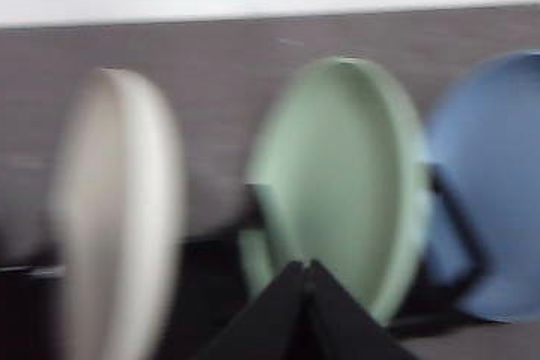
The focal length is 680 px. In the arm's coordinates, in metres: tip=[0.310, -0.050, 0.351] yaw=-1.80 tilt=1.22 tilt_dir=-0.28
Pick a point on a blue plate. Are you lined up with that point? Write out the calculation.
Blue plate: at (533, 138)
Where the gripper would land if lowered straight down: below the picture
Gap right in the picture ≈ 0.207 m
Gap up in the picture ≈ 0.332 m
Picture right, in the arm's axes = (cos(yaw), sin(yaw)) = (cos(-1.80), sin(-1.80)) = (-0.227, -0.974)
Picture up, in the arm's axes = (-sin(yaw), cos(yaw)) = (0.974, -0.227)
Move = gap right × picture right + gap up × picture up = 0.207 × (-0.227, -0.974) + 0.332 × (0.974, -0.227) = (0.276, -0.277) m
Target = tip + move = (0.310, -0.050) + (0.276, -0.277) = (0.586, -0.327) m
Distance to move = √(0.276² + (-0.277)²) = 0.391 m
Lined up (within 0.02 m)? 0.391 ≥ 0.02, so no
